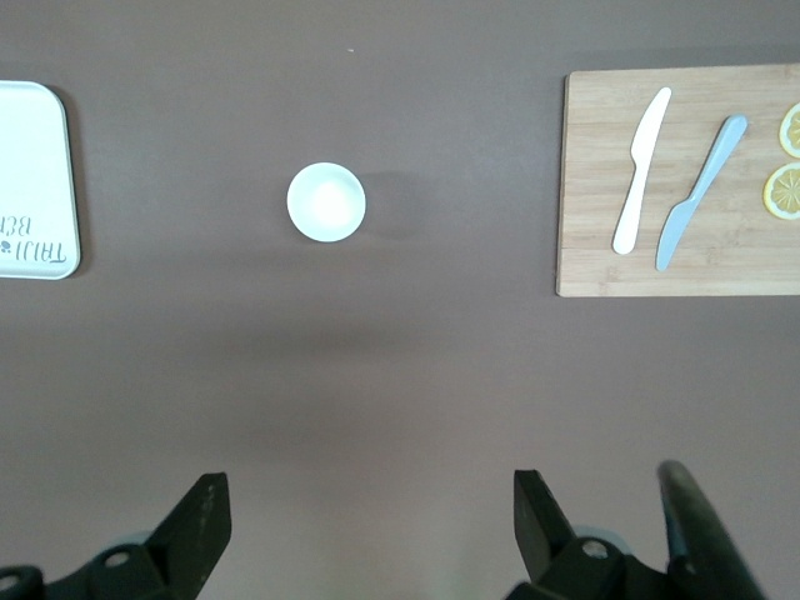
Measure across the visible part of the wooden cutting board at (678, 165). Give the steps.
Actual size: about 23.9 cm
Edges: (678, 69), (678, 295)
Size in pixels = 295 - 69 = 226 px
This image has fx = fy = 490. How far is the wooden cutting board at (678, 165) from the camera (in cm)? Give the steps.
Depth = focal length * actual size / size in pixels = 490 * 23.9 / 226 = 51.8 cm
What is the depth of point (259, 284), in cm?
57.4
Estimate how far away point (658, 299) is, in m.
0.56
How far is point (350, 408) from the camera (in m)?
0.60
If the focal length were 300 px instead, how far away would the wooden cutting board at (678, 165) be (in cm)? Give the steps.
Depth = focal length * actual size / size in pixels = 300 * 23.9 / 226 = 31.7 cm
